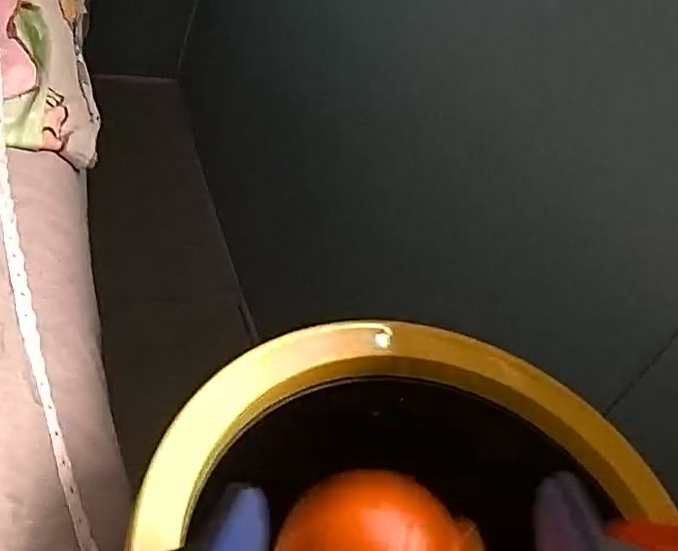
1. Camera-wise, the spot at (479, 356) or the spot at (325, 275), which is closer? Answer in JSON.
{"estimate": "spot at (479, 356)"}
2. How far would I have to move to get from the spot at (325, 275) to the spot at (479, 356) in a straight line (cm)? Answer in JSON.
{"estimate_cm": 52.0}
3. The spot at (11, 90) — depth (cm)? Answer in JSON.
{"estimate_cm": 46.8}
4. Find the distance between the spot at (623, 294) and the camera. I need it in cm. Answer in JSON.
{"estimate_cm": 40.7}
